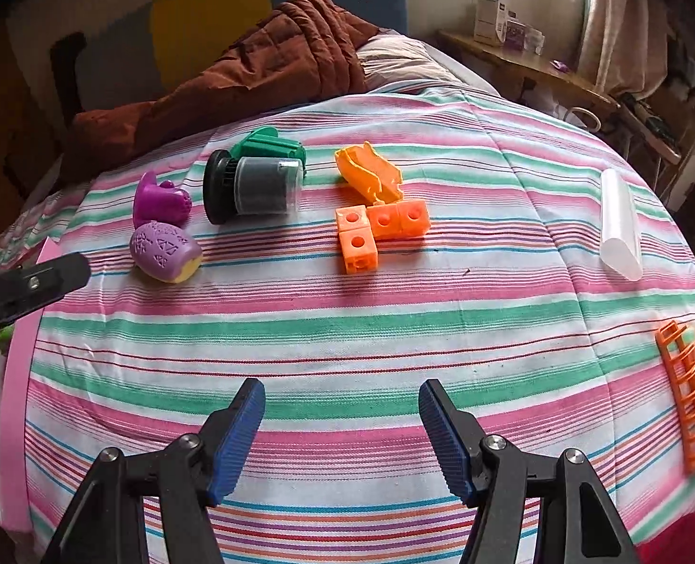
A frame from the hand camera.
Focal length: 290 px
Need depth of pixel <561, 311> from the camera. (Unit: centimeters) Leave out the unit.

15.6

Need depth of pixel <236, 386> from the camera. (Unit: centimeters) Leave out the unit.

14.1

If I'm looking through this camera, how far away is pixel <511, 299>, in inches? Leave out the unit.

6.5

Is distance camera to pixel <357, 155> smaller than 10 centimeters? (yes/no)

no

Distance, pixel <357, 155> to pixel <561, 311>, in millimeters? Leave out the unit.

188

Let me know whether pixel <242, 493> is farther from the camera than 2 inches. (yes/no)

yes

